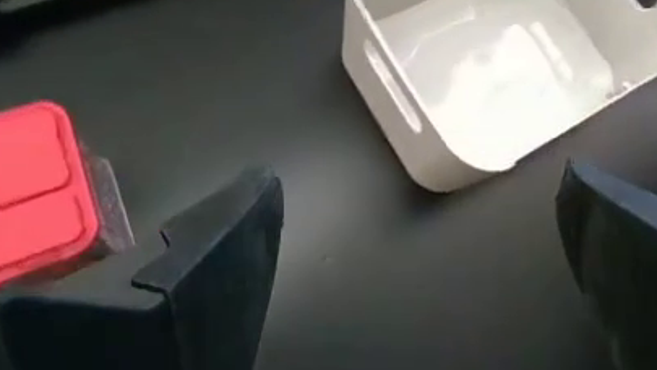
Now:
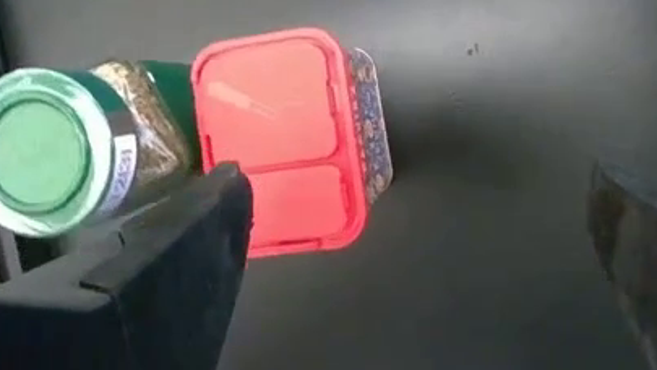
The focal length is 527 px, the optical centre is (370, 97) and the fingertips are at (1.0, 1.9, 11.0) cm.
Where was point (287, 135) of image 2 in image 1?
[26, 176]
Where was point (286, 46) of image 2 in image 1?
[24, 117]
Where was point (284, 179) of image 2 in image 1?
[24, 206]
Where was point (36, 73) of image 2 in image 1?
out of view
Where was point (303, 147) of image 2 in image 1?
[39, 182]
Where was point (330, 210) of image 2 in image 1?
[64, 223]
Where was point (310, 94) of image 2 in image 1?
[43, 145]
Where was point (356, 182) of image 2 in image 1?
[87, 201]
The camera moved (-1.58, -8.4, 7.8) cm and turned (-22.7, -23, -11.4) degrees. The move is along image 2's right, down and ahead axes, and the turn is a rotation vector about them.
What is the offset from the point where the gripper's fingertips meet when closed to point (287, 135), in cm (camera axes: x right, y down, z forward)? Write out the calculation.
Match in image 1: (26, 176)
Lens distortion: small
Corrected for the turn = (26, 176) rotated by (22.7, 23, 11.4) degrees = (282, -76)
Disparity in y = -76 − 135 = -211 px
Pixels from centre = -76 − 97 = -173 px
Depth = (focal length × move down − pixels from centre × move ahead) / disparity = (527 × (-8.4) − (-173) × 7.8) / (-211) = (-4426.8 − (-1349.4)) / (-211) = -3077.4 / (-211) = 14.6 cm
Right of the camera = (x − centre x) × depth / focal length = (287 − 370) × 14.6 / 527 = -2.3 cm
Down from the camera = (y − centre y) × depth / focal length = (135 − 97) × 14.6 / 527 = 1.1 cm
From the fingertips = (right, down, depth) − fingertips = (-2.3, 1.1, 14.6) − (1.0, 1.9, 11.0) = (-3.3, -0.8, 3.6) cm
If I closed now, would that point be between the fingertips? no
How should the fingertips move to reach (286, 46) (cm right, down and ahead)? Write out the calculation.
Match in image 1: (24, 117)
Lens distortion: small
Corrected for the turn = (24, 117) rotated by (22.7, 23, 11.4) degrees = (282, -133)
Disparity in y = -133 − 46 = -179 px
Pixels from centre = -133 − 97 = -230 px
Depth = (focal length × move down − pixels from centre × move ahead) / disparity = (527 × (-8.4) − (-230) × 7.8) / (-179) = (-4426.8 − (-1794)) / (-179) = -2632.8 / (-179) = 14.7 cm
Right of the camera = (x − centre x) × depth / focal length = (286 − 370) × 14.7 / 527 = -2.3 cm
Down from the camera = (y − centre y) × depth / focal length = (46 − 97) × 14.7 / 527 = -1.4 cm
From the fingertips = (right, down, depth) − fingertips = (-2.3, -1.4, 14.7) − (1.0, 1.9, 11.0) = (-3.3, -3.3, 3.7) cm
If I closed now, would that point be between the fingertips? no
